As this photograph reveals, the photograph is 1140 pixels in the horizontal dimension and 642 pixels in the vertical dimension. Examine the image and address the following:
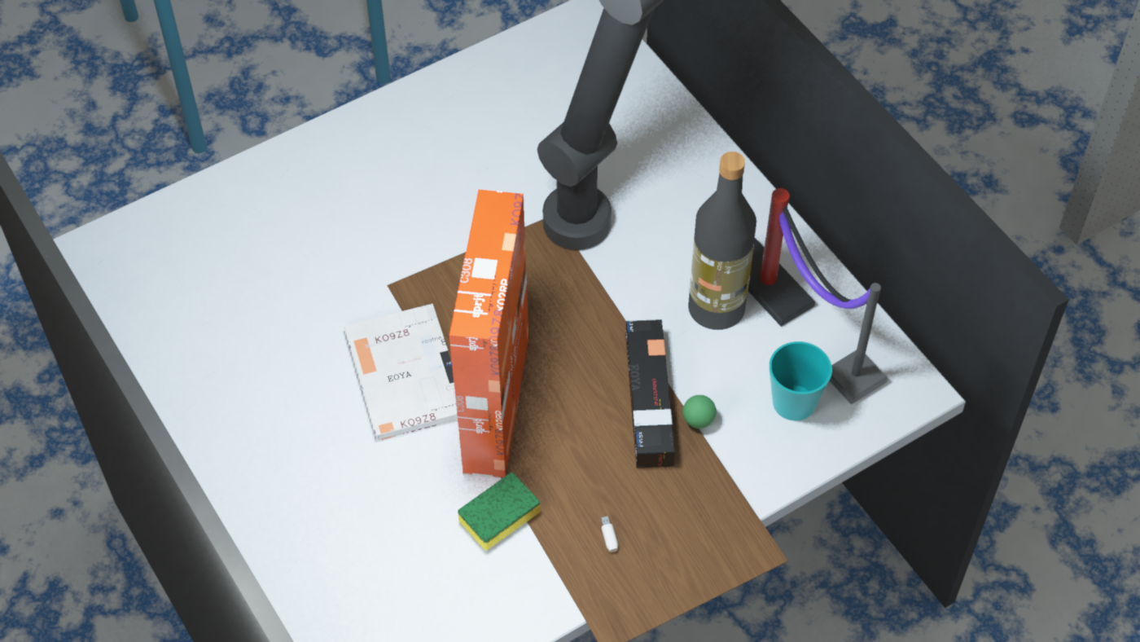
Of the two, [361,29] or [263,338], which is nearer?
[263,338]

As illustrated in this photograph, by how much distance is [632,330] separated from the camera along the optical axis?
2.409 metres

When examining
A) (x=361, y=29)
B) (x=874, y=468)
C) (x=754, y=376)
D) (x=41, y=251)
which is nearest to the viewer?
(x=41, y=251)

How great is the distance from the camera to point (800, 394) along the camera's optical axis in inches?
90.65

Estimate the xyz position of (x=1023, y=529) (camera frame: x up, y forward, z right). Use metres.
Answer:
(-0.343, 3.072, 0.745)

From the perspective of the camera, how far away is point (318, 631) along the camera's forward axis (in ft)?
7.250

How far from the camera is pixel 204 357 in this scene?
243.1 centimetres

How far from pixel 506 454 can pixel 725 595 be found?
2.666 ft

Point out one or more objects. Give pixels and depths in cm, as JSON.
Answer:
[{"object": "box", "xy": [490, 332], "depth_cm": 207.8}, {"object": "plug", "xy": [609, 535], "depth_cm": 226.7}]

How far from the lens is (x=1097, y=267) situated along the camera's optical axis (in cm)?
337.5

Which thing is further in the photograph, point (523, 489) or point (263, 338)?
point (263, 338)

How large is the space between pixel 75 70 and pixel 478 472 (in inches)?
67.47

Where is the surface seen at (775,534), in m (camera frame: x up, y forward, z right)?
(-0.349, 3.068, 0.337)

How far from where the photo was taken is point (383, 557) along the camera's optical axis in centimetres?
226.5

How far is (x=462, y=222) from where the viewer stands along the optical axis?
255.6cm

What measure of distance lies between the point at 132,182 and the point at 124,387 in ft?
5.051

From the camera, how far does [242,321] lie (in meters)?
2.463

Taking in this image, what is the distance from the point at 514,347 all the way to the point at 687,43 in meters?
0.796
